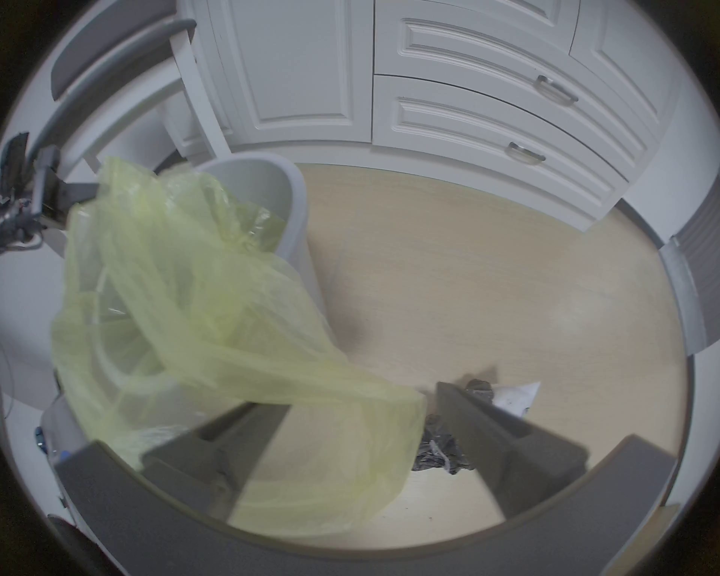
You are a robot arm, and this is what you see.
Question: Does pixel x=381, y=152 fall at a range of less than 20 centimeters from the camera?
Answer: No

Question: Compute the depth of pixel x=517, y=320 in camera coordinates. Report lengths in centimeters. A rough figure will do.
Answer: 32 centimeters

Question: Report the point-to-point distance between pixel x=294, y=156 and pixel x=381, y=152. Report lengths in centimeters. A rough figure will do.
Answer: 28 centimeters

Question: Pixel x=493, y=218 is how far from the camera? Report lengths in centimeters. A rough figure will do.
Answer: 44 centimeters

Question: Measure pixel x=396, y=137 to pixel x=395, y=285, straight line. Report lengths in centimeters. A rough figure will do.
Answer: 38 centimeters

